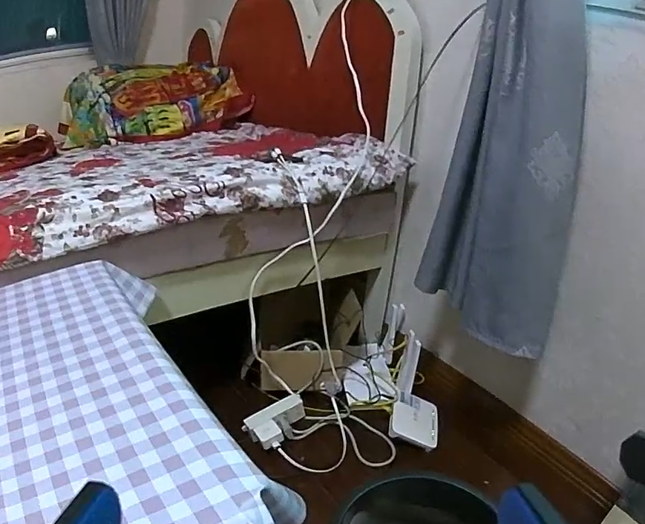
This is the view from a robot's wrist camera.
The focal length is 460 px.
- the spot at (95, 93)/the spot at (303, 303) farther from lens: the spot at (95, 93)
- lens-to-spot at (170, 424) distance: 337 mm
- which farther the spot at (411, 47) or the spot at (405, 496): the spot at (411, 47)
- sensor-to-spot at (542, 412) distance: 872 mm
